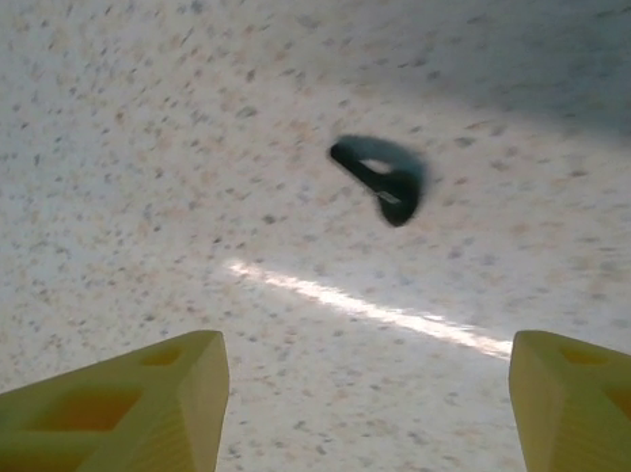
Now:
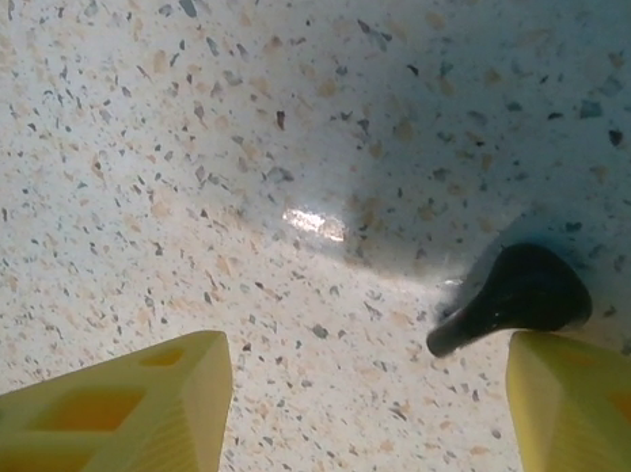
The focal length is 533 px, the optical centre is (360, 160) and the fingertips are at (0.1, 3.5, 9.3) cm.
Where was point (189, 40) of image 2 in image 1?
[196, 27]
